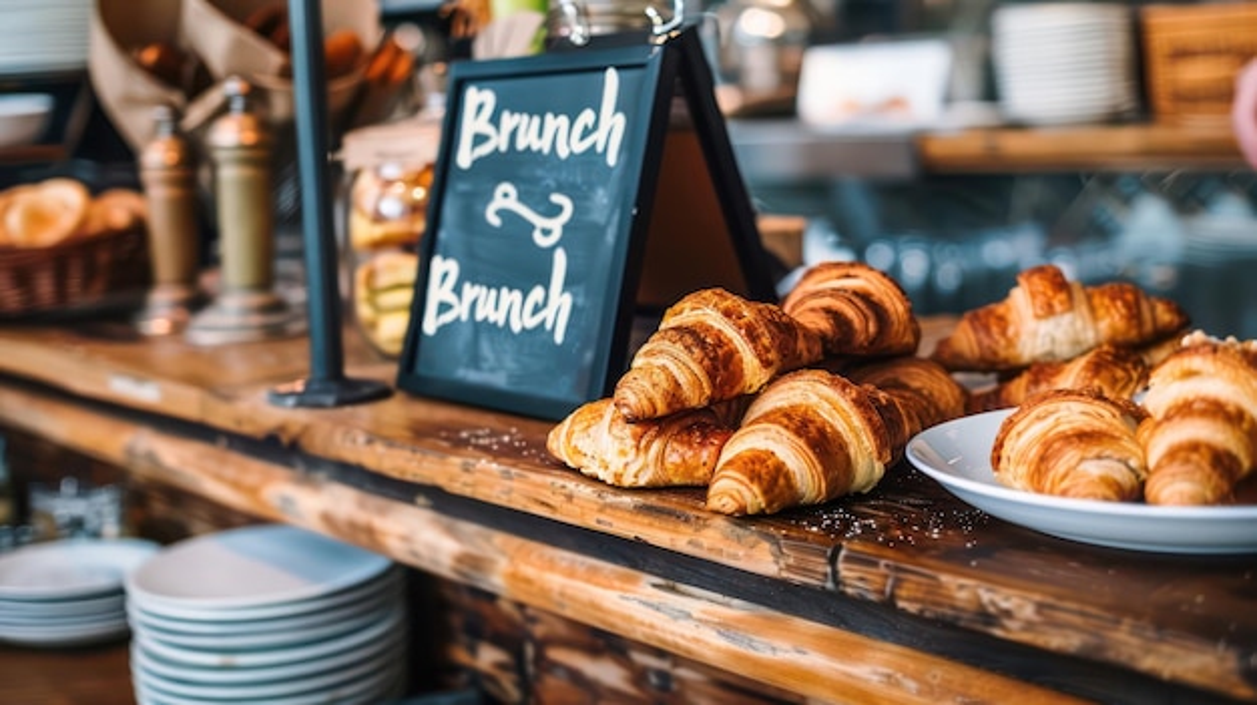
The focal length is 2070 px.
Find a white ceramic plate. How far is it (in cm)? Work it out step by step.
Location: (270, 623)
Edge pixels: (137, 627), (400, 603)
Size in pixels = √((400 - 137)² + (627 - 603)²) = 264 px
Physical size ≈ 20.2 cm
Depth = focal length × physical size / size in pixels = 2070 × 20.2 / 264 = 158.4 cm
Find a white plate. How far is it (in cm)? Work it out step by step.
Location: (268, 609)
Edge pixels: (131, 613), (400, 581)
Size in pixels = √((400 - 131)² + (613 - 581)²) = 271 px
Physical size ≈ 20.9 cm
Depth = focal length × physical size / size in pixels = 2070 × 20.9 / 271 = 159.6 cm
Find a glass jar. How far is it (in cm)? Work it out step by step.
Location: (386, 225)
Edge pixels: (376, 350), (394, 123)
Size in pixels = √((394 - 376)² + (350 - 123)²) = 228 px
Physical size ≈ 18.5 cm
Depth = focal length × physical size / size in pixels = 2070 × 18.5 / 228 = 168.0 cm
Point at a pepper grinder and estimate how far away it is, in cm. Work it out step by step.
Location: (243, 231)
Edge pixels: (239, 79), (245, 340)
Size in pixels = √((245 - 239)² + (340 - 79)²) = 261 px
Physical size ≈ 24.3 cm
Depth = focal length × physical size / size in pixels = 2070 × 24.3 / 261 = 192.7 cm
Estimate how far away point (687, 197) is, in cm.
150.6
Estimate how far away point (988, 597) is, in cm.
108.9
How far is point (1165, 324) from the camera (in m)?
1.331
